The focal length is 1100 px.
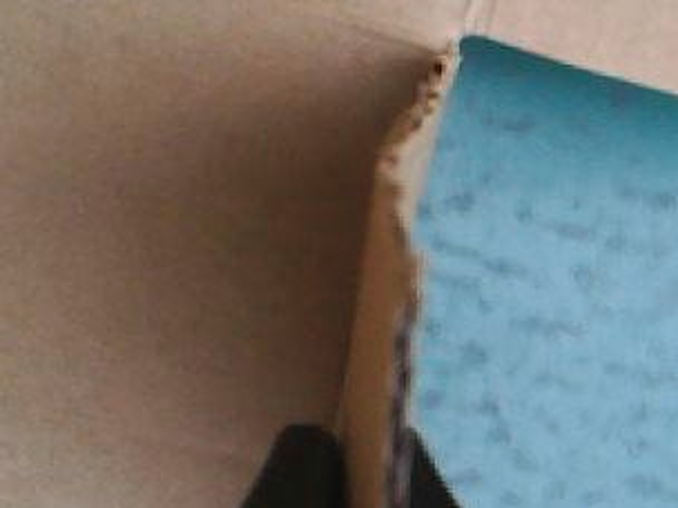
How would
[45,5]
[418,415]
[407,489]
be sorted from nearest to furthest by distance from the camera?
[407,489], [45,5], [418,415]

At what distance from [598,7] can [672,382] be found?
65mm

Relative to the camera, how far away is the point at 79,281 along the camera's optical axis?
0.16 m

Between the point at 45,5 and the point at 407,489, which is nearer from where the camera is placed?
the point at 407,489

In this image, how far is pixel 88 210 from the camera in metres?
0.16

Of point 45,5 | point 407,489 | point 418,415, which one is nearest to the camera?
point 407,489

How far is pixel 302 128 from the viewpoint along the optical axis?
0.17 metres

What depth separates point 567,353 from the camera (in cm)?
18.5

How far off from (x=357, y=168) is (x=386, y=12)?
0.03m

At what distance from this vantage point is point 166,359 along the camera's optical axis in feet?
0.55

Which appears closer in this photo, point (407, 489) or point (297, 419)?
point (407, 489)

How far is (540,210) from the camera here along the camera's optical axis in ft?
0.59

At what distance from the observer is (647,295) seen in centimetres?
18.7

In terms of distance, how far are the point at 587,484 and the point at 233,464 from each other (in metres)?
0.06

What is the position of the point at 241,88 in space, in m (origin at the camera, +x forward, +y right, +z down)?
(0.165, -0.015, -0.025)

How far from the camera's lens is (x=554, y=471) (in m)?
0.19

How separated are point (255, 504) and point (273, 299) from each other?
7.3 centimetres

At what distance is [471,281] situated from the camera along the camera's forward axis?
0.18 meters

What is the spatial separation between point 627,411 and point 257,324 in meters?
0.07

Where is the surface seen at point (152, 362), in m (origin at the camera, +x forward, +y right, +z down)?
(0.168, -0.028, 0.016)

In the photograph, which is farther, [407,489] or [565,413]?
[565,413]

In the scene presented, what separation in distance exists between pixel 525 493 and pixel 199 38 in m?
0.09

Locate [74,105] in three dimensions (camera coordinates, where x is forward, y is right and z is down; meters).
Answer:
(0.159, -0.038, -0.021)
